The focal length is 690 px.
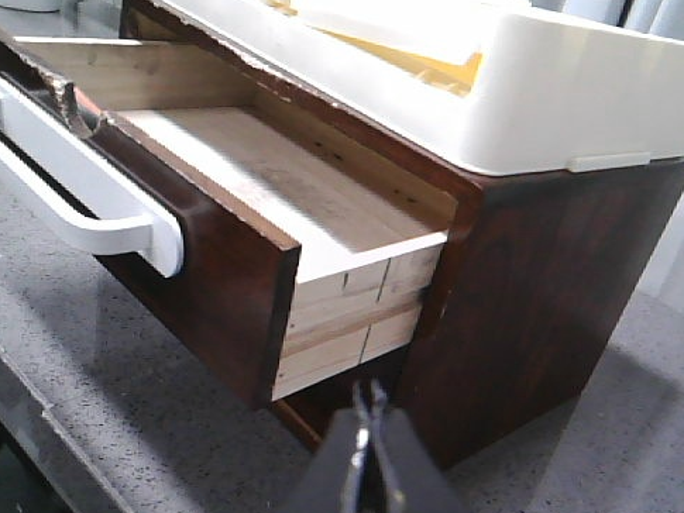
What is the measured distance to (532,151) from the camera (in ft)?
1.122

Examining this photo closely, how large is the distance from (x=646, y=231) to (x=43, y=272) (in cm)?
45.0

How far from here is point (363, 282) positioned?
0.305m

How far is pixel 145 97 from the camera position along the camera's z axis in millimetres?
528

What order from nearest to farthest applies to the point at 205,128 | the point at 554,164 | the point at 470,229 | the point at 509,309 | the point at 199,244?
1. the point at 199,244
2. the point at 470,229
3. the point at 554,164
4. the point at 509,309
5. the point at 205,128

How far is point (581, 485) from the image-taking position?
467mm

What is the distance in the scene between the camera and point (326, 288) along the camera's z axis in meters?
0.289

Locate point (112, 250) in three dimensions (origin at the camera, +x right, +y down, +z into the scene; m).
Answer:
(-0.098, -0.003, 0.303)

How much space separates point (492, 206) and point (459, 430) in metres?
0.168

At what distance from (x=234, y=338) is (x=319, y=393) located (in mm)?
138

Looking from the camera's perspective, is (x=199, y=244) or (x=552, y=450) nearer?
(x=199, y=244)

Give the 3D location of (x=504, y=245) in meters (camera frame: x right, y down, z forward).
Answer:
(0.083, -0.005, 0.349)

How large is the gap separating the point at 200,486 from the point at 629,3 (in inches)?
26.86

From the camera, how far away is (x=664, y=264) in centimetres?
76.3

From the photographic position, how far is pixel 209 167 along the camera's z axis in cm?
46.7

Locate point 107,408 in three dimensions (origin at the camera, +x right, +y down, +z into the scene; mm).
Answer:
(-143, 93, 434)

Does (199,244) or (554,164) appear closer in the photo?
(199,244)

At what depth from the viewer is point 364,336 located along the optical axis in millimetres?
328

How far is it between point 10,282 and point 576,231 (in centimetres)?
40.3

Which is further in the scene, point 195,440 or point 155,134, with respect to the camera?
point 155,134

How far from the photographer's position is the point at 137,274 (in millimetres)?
351

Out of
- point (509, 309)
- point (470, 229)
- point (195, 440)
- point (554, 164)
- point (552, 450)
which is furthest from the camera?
point (552, 450)

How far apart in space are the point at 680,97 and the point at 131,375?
1.294 ft
